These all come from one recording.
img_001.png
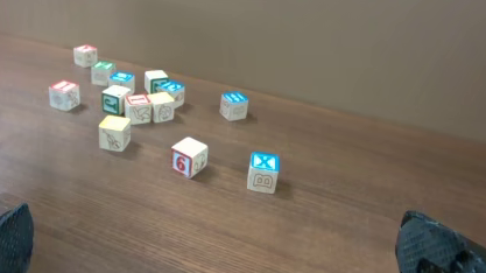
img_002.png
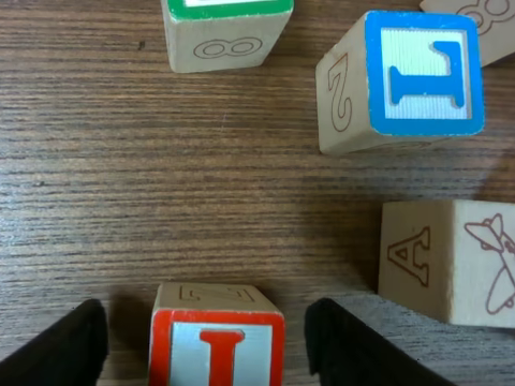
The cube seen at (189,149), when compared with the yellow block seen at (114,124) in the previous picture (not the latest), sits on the right.
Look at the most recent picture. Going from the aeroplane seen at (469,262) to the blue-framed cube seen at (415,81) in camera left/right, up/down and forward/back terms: 13 mm to the left, 44 mm up and 0 mm forward.
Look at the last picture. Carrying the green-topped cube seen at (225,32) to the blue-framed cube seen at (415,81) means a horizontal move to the right in the frame.
